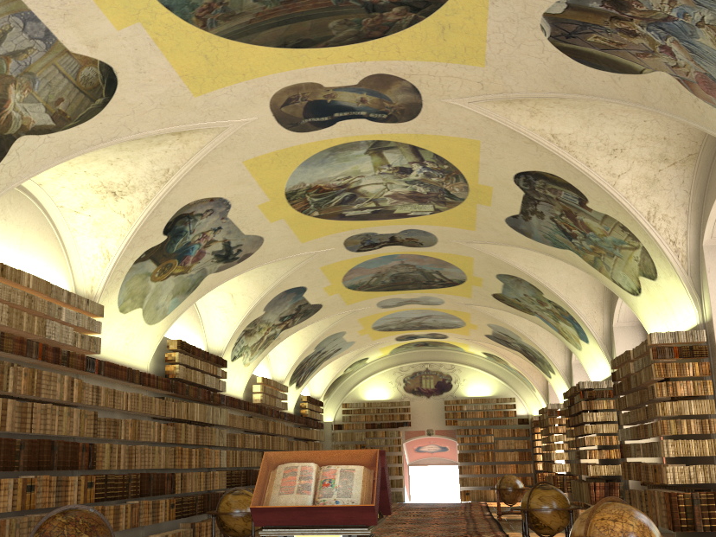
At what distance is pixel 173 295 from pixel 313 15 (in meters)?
8.83

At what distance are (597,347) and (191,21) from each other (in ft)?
49.7

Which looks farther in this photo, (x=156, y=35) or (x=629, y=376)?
(x=629, y=376)

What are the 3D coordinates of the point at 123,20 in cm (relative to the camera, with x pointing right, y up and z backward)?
(-285, 301, -931)

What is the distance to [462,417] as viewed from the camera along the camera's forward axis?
37037 millimetres

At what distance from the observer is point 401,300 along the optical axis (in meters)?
27.3

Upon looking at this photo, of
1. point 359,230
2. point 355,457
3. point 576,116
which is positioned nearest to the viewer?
point 355,457

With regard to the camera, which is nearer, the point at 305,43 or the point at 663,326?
the point at 305,43

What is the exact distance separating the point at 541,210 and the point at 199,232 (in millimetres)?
6939

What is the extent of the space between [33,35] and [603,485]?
16827 mm

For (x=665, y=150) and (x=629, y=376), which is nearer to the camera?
(x=665, y=150)

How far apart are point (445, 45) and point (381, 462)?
5629 millimetres

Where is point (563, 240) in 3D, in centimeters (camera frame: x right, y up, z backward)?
(436, 58, -1650)

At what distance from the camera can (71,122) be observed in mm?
10572

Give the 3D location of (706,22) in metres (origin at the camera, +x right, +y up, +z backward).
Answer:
(3.54, 2.49, -8.04)

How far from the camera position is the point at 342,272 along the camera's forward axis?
883 inches

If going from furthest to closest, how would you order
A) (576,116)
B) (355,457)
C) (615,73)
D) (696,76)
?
(576,116) > (615,73) > (696,76) > (355,457)

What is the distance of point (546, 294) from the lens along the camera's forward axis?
21.2 m

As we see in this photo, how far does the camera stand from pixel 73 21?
8.99 meters

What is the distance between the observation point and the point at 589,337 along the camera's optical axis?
2127 centimetres

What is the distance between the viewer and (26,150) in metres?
10.4

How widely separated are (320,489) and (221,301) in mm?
14177

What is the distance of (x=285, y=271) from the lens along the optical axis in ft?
67.8
